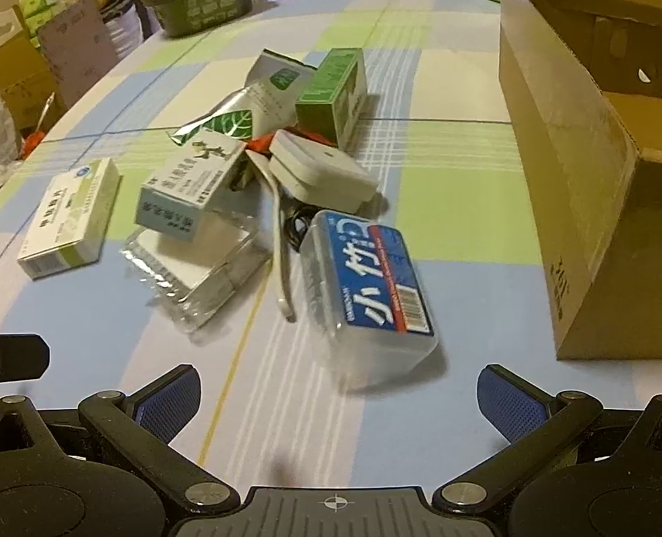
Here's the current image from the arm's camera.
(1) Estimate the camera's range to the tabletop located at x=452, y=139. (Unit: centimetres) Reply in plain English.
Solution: Measured from the camera, the tabletop located at x=452, y=139 is 35.0 cm away.
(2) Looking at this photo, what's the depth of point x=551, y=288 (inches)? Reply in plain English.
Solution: The estimated depth of point x=551, y=288 from the camera is 9.0 in.
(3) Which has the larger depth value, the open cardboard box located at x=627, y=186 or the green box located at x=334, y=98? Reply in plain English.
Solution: Of the open cardboard box located at x=627, y=186 and the green box located at x=334, y=98, the more remote from the camera is the green box.
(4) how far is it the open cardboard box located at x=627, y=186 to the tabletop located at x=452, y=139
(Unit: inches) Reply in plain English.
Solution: Measured point to point, the open cardboard box located at x=627, y=186 and the tabletop located at x=452, y=139 are 9.5 in apart.
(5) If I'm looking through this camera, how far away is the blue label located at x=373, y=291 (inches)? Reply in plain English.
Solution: The camera sees the blue label located at x=373, y=291 at a depth of 8.0 in.
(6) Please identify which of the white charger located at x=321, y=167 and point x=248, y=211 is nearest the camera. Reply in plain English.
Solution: In this photo, of the white charger located at x=321, y=167 and point x=248, y=211, the one closer to the camera is the white charger located at x=321, y=167.
